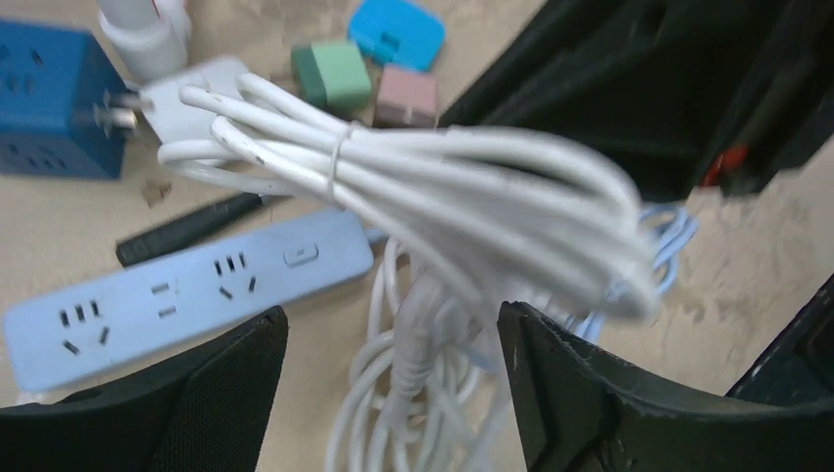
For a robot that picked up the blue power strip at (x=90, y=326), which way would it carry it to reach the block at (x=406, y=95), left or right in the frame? Right.
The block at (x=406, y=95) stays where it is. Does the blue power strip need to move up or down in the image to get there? Up.
